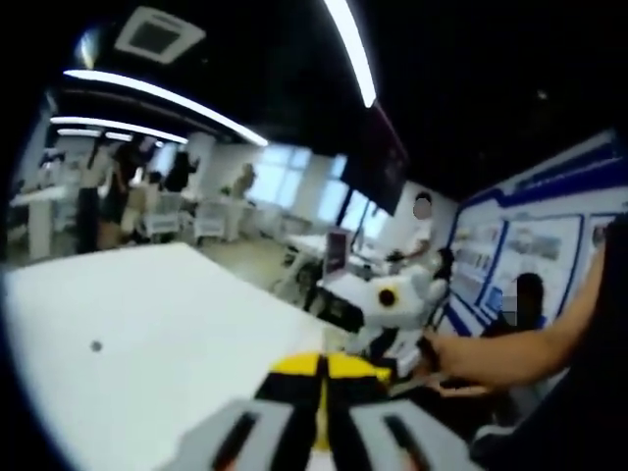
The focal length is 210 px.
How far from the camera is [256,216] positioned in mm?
4321

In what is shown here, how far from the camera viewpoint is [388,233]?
155.71 inches

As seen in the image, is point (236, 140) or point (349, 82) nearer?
point (349, 82)

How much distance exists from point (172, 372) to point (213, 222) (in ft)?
8.22

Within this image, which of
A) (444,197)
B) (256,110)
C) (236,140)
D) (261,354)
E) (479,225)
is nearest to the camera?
(261,354)

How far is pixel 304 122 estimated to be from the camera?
3.49 m

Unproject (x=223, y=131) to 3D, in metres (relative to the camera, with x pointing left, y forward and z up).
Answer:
(2.575, 4.164, 3.148)

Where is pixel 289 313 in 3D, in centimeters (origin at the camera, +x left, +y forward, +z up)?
(12.6, 75.1, -22.4)

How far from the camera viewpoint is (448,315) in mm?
2316

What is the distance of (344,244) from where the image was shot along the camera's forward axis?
1.00 m

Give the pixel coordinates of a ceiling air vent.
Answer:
[157, 31]

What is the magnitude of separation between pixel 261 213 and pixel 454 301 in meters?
4.09

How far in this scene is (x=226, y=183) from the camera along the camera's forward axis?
186.50 inches

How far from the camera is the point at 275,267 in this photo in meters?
3.17

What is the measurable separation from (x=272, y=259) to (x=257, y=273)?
75.3 cm

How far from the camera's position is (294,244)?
2.18 meters

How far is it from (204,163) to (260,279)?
4342 mm

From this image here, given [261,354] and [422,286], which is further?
[261,354]
